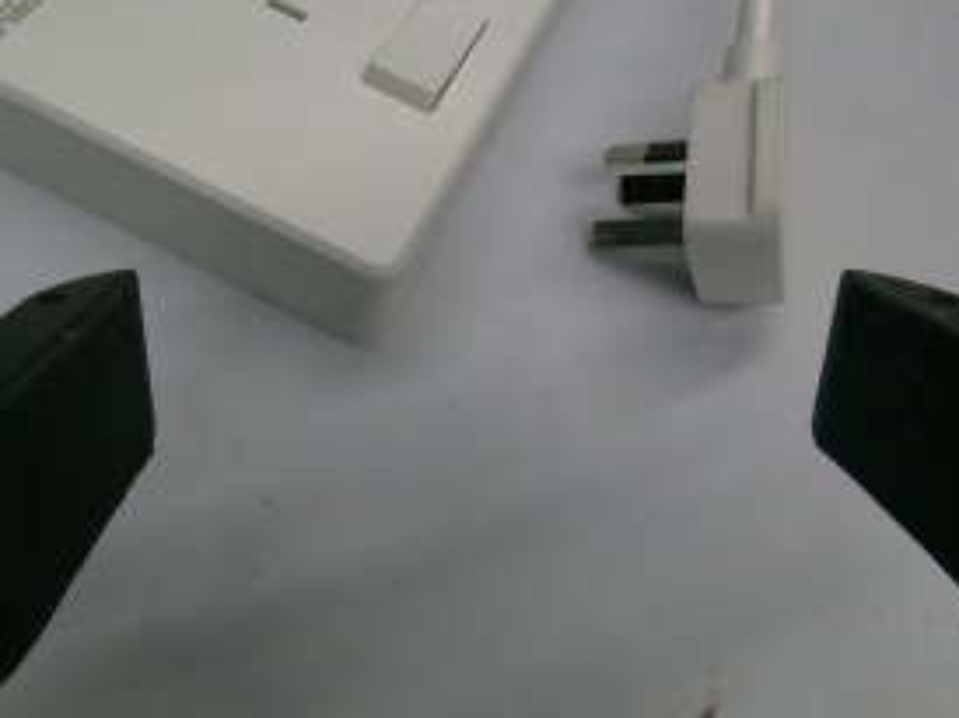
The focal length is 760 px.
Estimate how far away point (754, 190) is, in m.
0.128
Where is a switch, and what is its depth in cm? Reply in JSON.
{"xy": [414, 61], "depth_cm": 13.8}
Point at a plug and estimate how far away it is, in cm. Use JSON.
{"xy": [726, 187], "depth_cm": 13.1}
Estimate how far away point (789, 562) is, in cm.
13.3
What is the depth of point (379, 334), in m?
0.134
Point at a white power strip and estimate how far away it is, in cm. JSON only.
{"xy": [236, 68], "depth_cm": 13.1}
